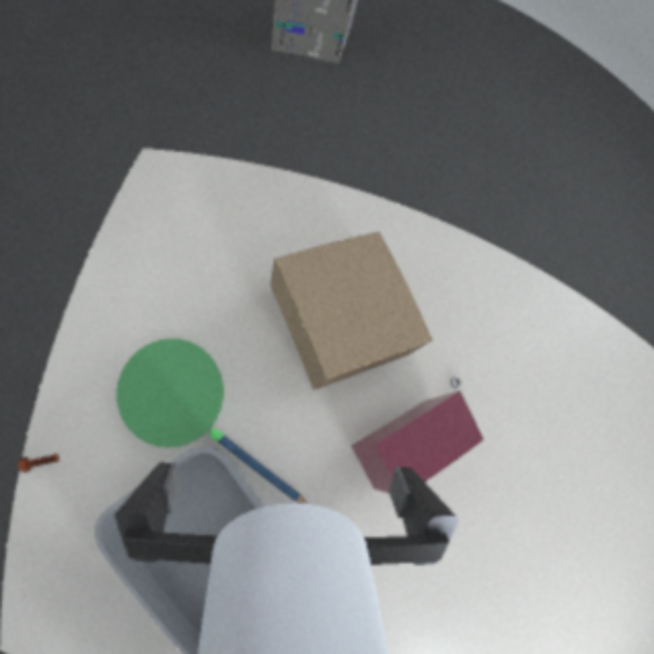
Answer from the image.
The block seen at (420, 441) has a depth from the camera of 25.9 centimeters.
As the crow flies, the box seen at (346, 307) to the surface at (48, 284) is 109.4 centimeters.
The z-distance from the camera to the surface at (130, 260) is 32.3 centimeters.
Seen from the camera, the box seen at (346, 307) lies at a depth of 29.0 centimeters.
